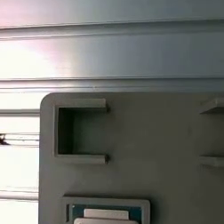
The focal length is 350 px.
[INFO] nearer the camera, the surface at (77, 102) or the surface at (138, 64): The surface at (77, 102).
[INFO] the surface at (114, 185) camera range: 22.8 centimetres.
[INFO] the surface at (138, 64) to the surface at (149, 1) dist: 4.4 centimetres.
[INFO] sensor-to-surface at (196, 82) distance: 24.3 centimetres.
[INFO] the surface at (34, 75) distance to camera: 24.9 centimetres.
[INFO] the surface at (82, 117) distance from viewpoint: 23.5 centimetres.
